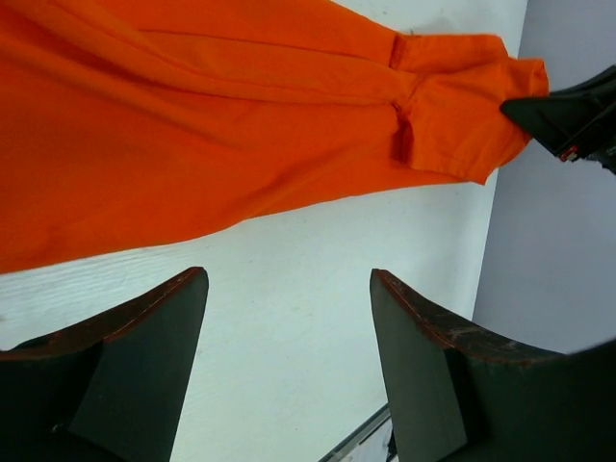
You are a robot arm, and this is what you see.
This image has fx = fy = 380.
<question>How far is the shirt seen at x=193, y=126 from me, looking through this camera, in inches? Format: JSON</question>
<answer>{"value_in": 9.0}</answer>
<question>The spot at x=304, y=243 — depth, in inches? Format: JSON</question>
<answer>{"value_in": 13.4}</answer>
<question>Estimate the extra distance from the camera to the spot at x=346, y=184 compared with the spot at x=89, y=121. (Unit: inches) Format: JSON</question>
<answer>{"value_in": 6.8}</answer>
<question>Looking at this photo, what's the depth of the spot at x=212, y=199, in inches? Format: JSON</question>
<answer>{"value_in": 10.1}</answer>
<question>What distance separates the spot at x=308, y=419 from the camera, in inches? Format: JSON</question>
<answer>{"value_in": 15.9}</answer>
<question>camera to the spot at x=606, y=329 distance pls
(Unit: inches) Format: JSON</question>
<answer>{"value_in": 27.3}</answer>
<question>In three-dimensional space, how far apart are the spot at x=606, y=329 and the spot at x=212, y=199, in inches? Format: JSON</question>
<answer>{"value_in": 31.2}</answer>
